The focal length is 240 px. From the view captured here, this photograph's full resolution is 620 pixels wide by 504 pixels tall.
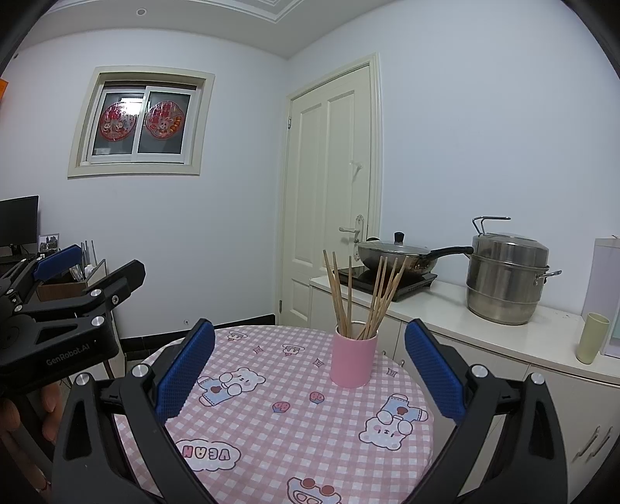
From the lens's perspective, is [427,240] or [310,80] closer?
[427,240]

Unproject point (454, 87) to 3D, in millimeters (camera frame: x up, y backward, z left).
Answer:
(773, -762, -679)

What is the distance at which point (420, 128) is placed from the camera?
0.95 metres

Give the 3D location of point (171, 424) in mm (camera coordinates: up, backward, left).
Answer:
(-261, -249, 210)

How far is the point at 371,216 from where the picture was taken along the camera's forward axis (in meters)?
1.24

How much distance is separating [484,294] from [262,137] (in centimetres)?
184.5

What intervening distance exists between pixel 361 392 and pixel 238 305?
1.65 meters

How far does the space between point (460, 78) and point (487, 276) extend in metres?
0.93

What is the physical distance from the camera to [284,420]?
30.4 centimetres

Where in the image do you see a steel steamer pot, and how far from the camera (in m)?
(508,279), 0.464 m

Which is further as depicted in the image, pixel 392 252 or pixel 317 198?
pixel 317 198

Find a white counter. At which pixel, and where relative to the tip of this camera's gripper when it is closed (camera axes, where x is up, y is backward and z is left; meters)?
[445, 314], offset (-0.136, -0.448, -0.381)

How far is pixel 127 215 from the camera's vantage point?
125.5 cm

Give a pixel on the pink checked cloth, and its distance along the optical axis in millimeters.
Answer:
(271,426), 288 millimeters

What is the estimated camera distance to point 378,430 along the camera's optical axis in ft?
0.92

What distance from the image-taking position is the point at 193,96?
4.686 feet

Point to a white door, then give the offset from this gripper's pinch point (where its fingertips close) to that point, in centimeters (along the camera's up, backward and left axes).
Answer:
[329, 193], offset (41.2, -135.5, -13.3)

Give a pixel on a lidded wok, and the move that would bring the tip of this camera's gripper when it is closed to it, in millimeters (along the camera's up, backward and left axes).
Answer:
(395, 252), offset (38, -605, -275)

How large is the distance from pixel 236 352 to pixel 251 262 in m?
1.44

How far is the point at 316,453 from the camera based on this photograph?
0.789ft

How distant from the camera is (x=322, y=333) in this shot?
24.25 inches

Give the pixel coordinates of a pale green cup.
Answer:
[592,338]

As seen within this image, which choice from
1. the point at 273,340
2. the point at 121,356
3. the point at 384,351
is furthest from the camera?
the point at 121,356
